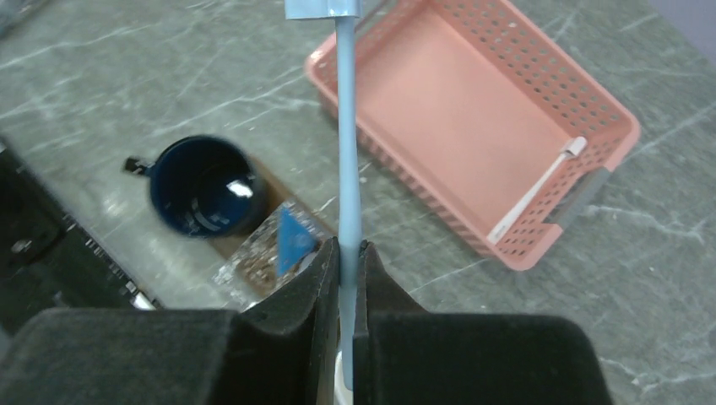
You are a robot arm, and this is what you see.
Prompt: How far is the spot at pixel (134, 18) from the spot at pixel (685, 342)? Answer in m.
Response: 0.767 m

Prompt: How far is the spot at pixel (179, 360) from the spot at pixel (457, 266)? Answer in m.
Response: 0.419 m

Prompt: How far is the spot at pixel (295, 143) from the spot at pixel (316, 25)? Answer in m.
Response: 0.152 m

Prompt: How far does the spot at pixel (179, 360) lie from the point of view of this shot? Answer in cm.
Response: 3.1 cm

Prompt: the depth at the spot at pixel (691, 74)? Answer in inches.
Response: 19.0 in

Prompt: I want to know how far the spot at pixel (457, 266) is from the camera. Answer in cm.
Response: 42.6 cm

